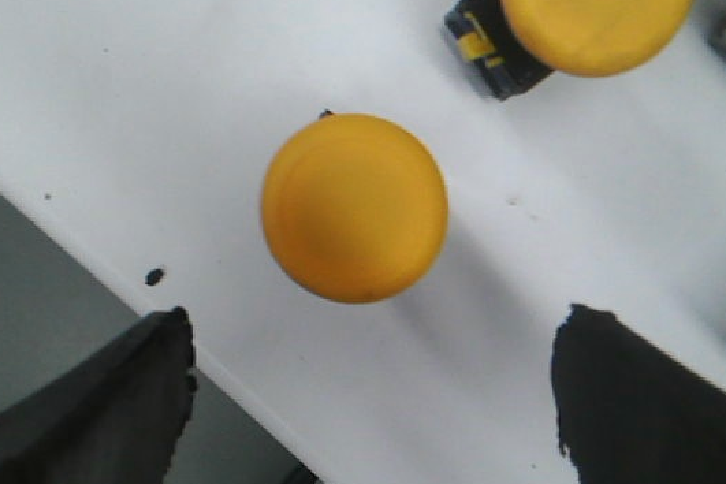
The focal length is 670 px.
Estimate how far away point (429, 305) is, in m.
0.211
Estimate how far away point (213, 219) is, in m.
0.207
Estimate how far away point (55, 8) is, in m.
0.200
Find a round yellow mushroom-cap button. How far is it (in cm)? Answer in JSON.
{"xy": [354, 197], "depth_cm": 13.2}
